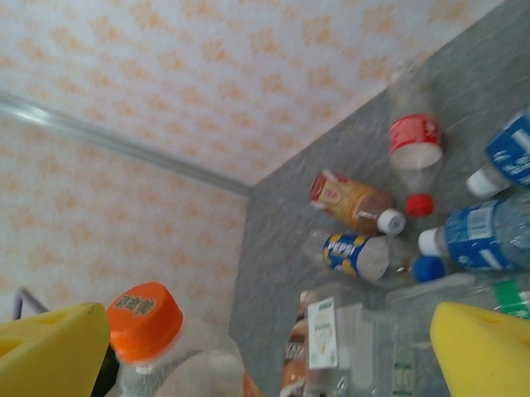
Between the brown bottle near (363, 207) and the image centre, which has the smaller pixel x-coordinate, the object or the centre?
the centre
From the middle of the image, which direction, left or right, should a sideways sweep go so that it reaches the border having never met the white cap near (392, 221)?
left
